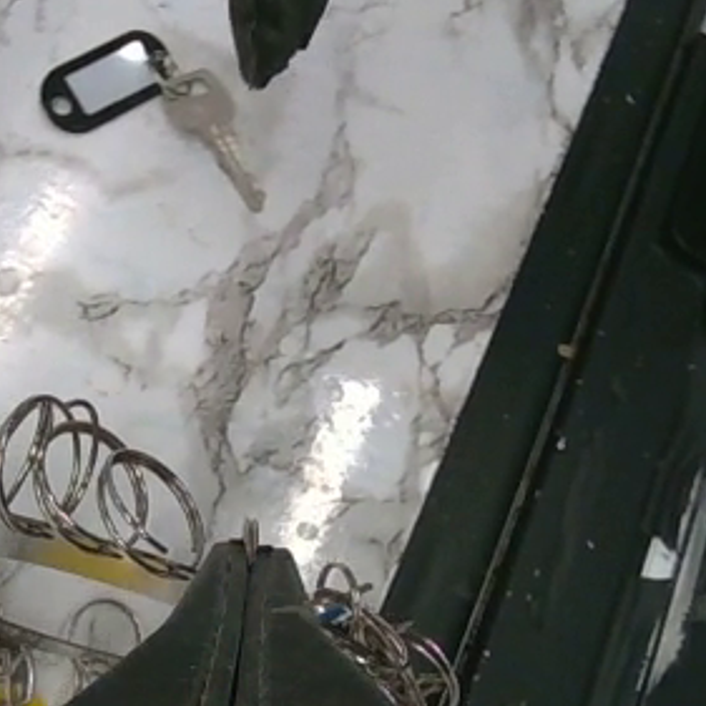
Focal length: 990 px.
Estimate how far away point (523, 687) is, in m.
0.33
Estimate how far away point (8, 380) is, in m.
0.30
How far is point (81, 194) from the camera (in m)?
0.32
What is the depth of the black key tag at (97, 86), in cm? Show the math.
Actual span: about 4.6 cm
Opposite edges: (45, 113), (165, 53)
Apparent span = sqrt((165 - 45)^2 + (113 - 53)^2) = 134 px
Depth = focal length * actual span / apparent span = 990 * 4.6 / 134 = 34.0 cm
